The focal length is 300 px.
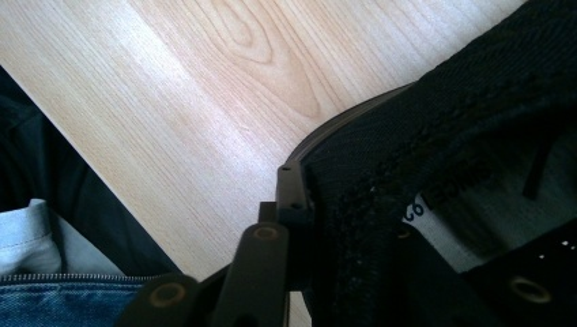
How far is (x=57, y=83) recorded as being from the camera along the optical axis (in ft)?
0.553

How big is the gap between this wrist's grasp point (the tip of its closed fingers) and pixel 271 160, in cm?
4.9

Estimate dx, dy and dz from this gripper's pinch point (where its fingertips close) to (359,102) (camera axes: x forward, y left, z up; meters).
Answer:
(0.035, -0.027, 0.037)

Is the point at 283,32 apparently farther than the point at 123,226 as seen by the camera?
No

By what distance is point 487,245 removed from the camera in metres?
0.141

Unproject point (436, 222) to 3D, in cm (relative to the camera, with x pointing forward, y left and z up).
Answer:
(14.7, -7.4, -3.0)

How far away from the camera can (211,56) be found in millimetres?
155

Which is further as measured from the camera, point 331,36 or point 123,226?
point 123,226

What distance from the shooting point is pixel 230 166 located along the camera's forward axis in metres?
0.161

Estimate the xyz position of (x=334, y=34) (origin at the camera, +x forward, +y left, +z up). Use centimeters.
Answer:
(14.5, -2.3, 6.3)

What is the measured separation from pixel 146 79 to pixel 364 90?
11.7cm

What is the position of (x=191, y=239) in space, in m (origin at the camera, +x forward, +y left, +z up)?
(0.171, 0.056, -0.044)

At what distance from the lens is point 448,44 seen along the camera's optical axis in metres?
0.139

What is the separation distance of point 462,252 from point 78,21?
0.237 meters

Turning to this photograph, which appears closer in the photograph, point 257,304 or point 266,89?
point 257,304

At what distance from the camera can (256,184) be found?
0.161 m

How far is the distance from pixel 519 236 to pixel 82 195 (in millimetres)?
326

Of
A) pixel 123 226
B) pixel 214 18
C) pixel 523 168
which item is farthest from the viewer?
pixel 123 226

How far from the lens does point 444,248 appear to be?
0.147 m

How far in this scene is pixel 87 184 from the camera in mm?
275

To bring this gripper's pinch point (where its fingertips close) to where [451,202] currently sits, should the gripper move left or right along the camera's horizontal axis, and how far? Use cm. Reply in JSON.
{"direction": "right", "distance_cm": 7.0}

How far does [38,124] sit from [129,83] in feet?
0.548

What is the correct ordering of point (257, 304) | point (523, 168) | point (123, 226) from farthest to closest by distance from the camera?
point (123, 226), point (523, 168), point (257, 304)

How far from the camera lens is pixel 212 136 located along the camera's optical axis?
161mm

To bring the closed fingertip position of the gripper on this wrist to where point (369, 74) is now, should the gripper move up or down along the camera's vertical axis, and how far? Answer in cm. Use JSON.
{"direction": "up", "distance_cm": 5.0}

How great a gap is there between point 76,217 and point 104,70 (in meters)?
0.168
